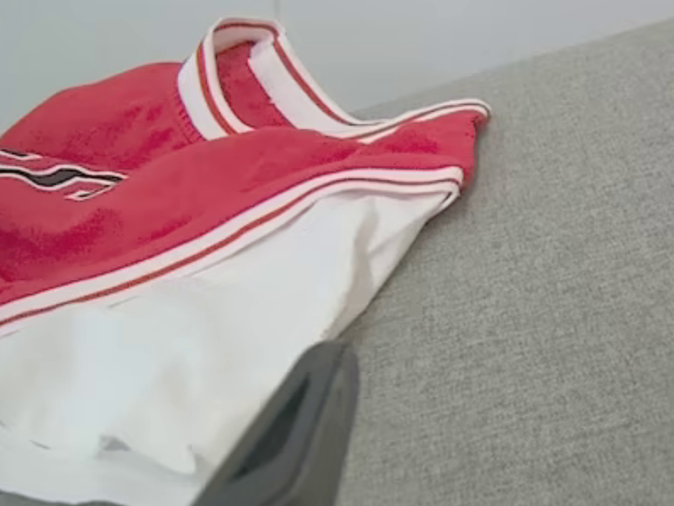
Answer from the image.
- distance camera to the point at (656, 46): 30.9 centimetres
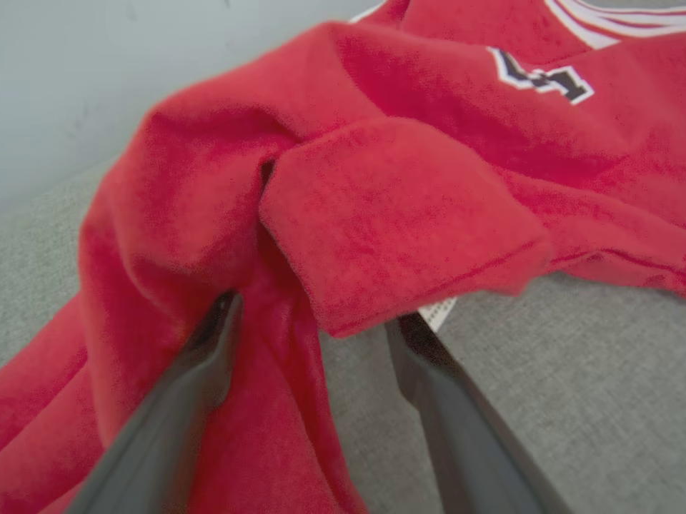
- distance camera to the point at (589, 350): 11.8 centimetres
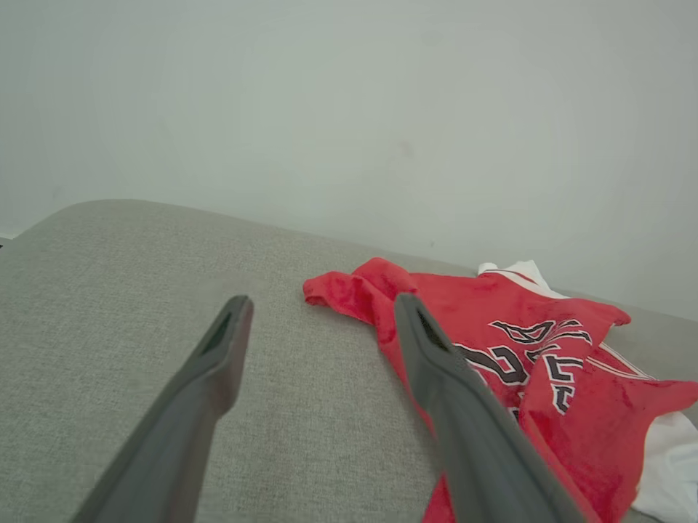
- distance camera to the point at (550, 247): 76.8 centimetres
